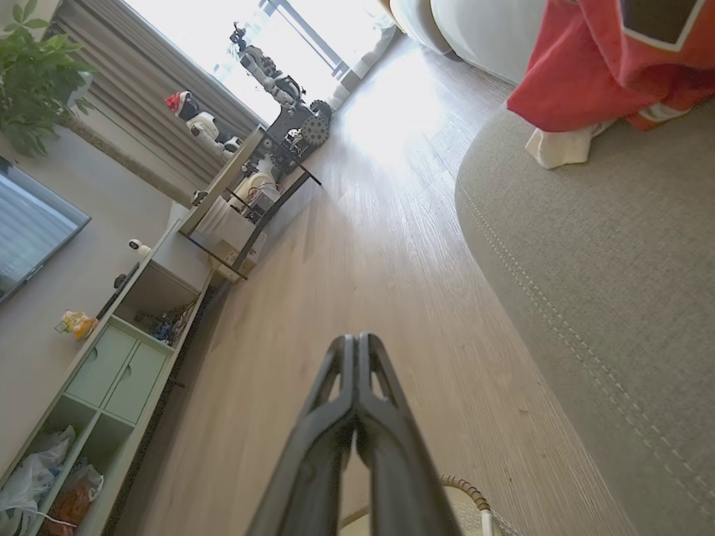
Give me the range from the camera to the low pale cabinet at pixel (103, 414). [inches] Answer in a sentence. The low pale cabinet at pixel (103, 414) has a depth from the camera of 60.8 in.
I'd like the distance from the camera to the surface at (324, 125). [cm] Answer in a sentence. In this image, the depth of the surface at (324, 125) is roughly 310.9 cm.
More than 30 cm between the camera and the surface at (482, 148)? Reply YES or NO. YES
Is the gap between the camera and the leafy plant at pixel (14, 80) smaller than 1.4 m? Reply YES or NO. NO
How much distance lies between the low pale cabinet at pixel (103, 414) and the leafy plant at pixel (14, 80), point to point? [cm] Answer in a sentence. The straight-line distance between the low pale cabinet at pixel (103, 414) and the leafy plant at pixel (14, 80) is 232.5 cm.
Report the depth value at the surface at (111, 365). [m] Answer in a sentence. The distance between the lens and the surface at (111, 365) is 1.682 m.
